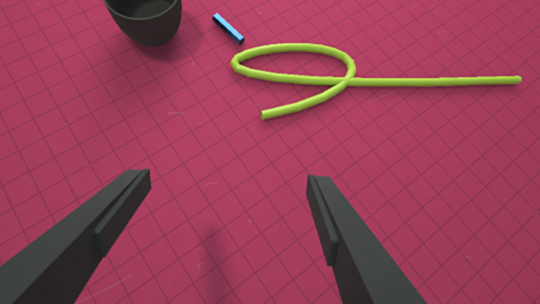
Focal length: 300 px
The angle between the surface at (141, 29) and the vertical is 3 degrees.
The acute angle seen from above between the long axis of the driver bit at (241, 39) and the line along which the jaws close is 44 degrees.
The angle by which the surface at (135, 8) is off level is 1 degree.
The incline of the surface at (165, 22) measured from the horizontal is 88 degrees.
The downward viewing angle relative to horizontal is 70 degrees.
